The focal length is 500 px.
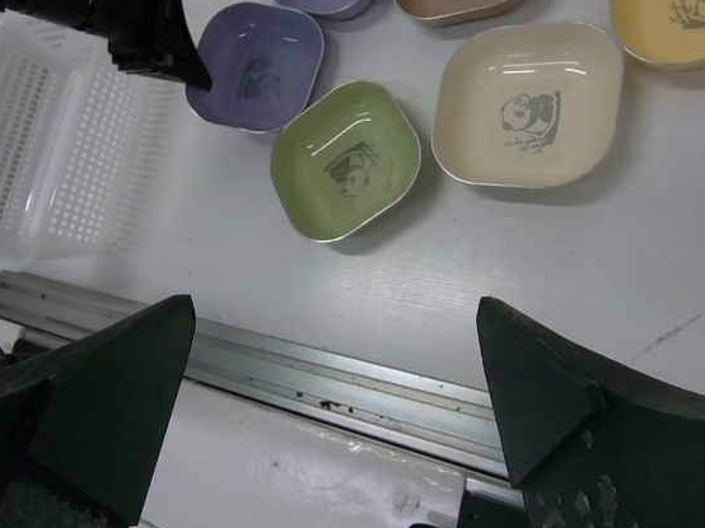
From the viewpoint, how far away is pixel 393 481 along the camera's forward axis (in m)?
0.412

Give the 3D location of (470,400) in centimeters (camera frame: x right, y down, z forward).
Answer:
(9.5, 10.9, 40.6)

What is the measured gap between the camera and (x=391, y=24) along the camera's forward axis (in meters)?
0.508

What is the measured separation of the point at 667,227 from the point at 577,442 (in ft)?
1.138

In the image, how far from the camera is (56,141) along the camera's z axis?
72.7cm

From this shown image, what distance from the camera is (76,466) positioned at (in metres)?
0.089

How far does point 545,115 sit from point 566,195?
74 millimetres

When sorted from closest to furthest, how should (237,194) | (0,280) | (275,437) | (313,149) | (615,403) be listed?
(615,403) → (275,437) → (313,149) → (237,194) → (0,280)

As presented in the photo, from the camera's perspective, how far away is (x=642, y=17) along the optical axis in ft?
1.295

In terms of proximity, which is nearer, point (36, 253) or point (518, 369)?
point (518, 369)

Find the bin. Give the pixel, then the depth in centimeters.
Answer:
(36, 159), 73.0 centimeters

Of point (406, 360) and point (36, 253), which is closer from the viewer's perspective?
point (406, 360)

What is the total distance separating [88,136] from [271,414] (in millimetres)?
380

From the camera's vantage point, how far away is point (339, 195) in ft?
1.621

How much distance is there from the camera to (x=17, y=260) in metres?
0.539

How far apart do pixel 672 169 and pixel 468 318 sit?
0.628 feet

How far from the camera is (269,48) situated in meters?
0.555

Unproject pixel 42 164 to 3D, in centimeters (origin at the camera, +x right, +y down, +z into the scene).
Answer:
(-46.1, -14.8, 73.0)
